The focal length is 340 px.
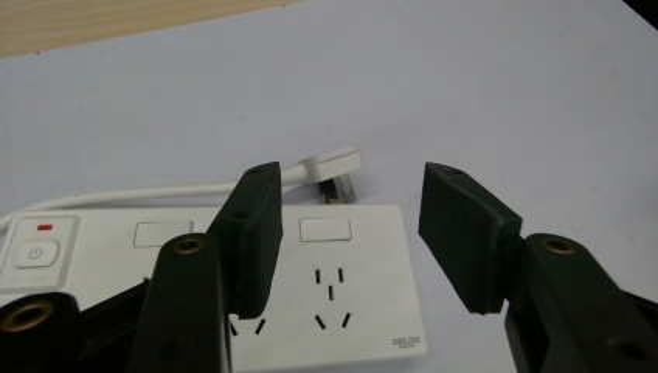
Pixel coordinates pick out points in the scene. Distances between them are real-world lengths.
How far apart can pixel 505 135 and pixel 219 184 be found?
0.741ft

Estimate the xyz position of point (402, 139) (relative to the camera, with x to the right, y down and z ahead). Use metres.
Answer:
(0.056, -0.037, 0.259)

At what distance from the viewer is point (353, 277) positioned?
0.184 metres

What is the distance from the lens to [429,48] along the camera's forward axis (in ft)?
1.011

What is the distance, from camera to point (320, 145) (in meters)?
0.247

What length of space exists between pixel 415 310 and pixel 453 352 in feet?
0.147

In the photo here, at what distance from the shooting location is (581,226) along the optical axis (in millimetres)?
248

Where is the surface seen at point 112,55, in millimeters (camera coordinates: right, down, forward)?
(-166, -101, 257)

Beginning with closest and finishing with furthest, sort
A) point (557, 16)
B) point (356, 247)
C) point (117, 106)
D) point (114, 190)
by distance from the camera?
1. point (356, 247)
2. point (114, 190)
3. point (117, 106)
4. point (557, 16)

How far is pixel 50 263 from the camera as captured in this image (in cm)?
16.5

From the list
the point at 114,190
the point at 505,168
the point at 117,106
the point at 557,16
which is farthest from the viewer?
the point at 557,16

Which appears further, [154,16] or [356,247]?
[154,16]

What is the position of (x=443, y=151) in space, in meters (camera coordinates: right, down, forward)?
(0.087, -0.027, 0.259)

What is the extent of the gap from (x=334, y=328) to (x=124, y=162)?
171mm

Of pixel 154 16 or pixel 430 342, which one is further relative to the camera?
pixel 154 16

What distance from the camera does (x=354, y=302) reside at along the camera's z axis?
179 millimetres

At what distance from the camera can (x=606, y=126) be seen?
29.8 cm

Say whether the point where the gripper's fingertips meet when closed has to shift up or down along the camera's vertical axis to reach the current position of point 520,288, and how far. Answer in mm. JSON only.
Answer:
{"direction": "down", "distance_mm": 21}

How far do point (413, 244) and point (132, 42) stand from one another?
0.864 ft

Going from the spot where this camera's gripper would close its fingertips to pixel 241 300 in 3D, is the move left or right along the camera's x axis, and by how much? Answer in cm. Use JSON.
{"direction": "left", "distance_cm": 3.0}

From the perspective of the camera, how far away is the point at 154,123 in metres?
0.236

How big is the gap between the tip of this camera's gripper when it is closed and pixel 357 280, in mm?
88

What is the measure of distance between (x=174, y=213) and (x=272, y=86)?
0.129 metres

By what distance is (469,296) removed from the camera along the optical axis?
0.280 feet

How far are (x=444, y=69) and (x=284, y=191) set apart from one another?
18.5 centimetres

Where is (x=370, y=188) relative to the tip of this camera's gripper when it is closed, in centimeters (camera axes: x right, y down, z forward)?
(1.9, -0.1, 12.5)

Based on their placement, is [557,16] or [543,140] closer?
[543,140]
